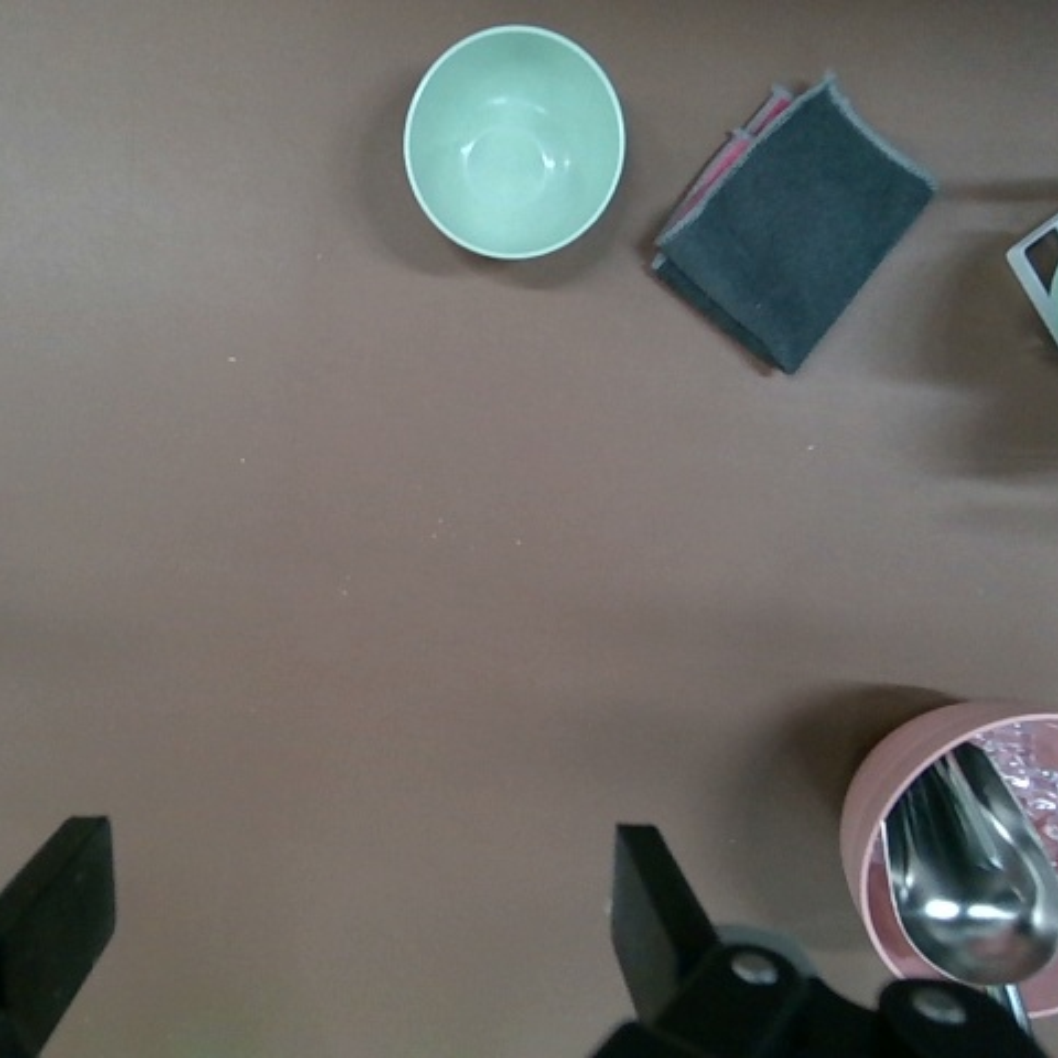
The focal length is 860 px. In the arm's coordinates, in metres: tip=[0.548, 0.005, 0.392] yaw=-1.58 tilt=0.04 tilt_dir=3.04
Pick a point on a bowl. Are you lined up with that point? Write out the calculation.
Bowl: pixel (516, 133)
Spot straight below the gripper: (405, 532)
Error right in the image ≈ 0.068 m
Error up in the image ≈ 0.238 m
Image right, in the arm's axes = (cos(yaw), sin(yaw)) = (cos(-1.58), sin(-1.58)) = (-0.009, -1.000)
Image up, in the arm's axes = (-sin(yaw), cos(yaw)) = (1.000, -0.009)
Move = error right × image right + error up × image up = 0.068 × (-0.009, -1.000) + 0.238 × (1.000, -0.009) = (0.237, -0.070) m
New position = tip + move = (0.548, 0.005) + (0.237, -0.070) = (0.785, -0.065) m
Distance to move = √(0.237² + (-0.070)²) = 0.247 m
Lined up (within 0.02 m)? 0.247 ≥ 0.02, so no
